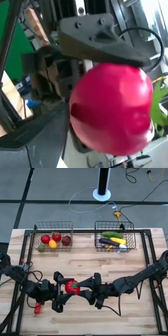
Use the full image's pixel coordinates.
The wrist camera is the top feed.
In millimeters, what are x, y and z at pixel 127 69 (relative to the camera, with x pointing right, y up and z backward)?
(28, 9, -102)

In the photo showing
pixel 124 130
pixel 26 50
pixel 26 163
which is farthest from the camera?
pixel 26 50

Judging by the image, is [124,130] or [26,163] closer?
[26,163]

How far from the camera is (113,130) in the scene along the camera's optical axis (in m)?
0.10

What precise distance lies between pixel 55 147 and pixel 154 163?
489.1 cm

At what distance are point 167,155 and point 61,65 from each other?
16.450 ft

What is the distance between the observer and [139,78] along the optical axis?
0.10 metres

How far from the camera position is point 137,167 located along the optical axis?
4.09 meters

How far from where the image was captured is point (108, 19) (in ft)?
0.51

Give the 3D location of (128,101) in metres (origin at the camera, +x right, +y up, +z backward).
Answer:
(0.026, -0.010, -0.093)

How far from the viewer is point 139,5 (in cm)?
388.5

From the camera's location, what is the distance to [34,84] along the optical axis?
286mm

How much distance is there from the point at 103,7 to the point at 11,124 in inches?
19.16

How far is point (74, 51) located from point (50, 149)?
0.08 metres

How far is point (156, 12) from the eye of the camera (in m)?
3.27

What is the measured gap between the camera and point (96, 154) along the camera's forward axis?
15.179 feet

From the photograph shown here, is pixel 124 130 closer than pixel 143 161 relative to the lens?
Yes

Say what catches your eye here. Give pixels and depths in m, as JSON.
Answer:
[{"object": "tomato", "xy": [111, 110], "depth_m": 0.095}]
